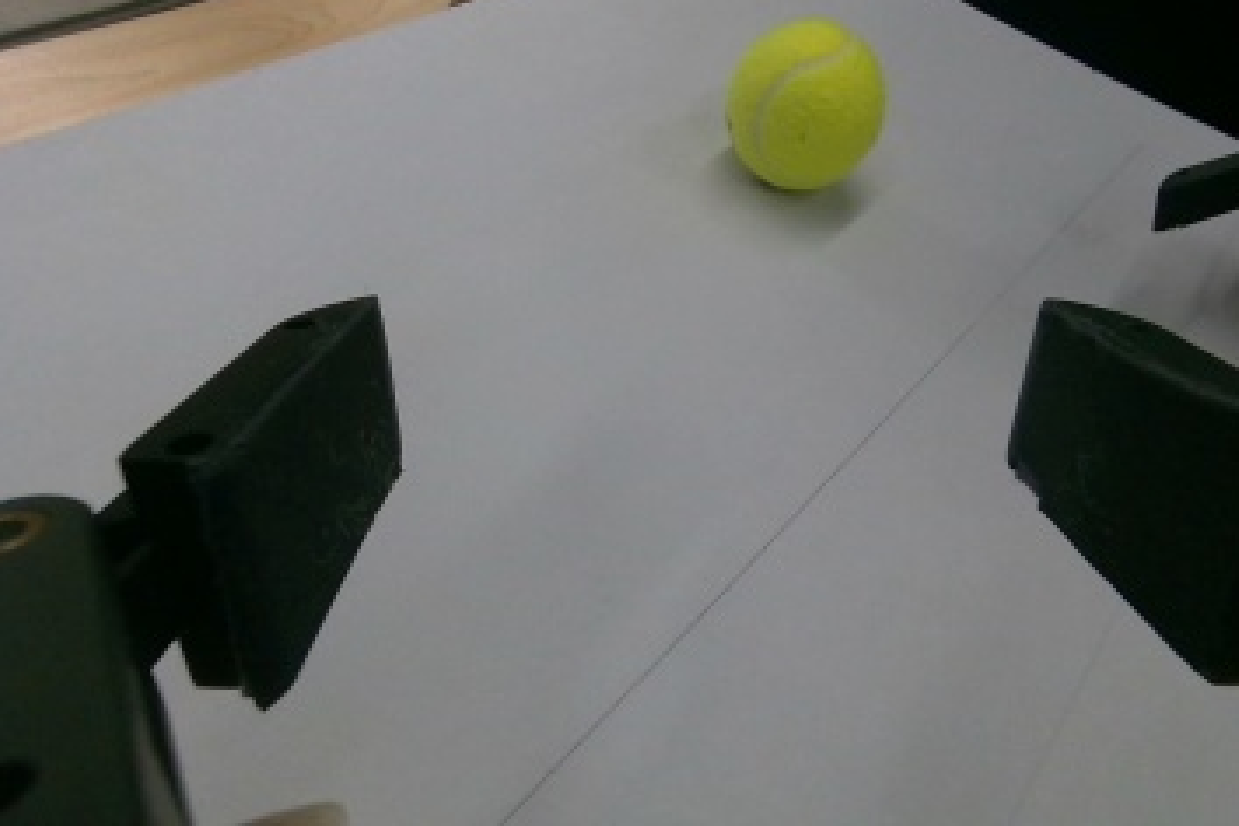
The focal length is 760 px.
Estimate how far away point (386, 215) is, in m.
0.290
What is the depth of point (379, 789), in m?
0.174
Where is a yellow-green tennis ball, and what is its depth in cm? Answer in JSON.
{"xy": [803, 103], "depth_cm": 29.3}
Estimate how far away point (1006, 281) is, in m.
0.328
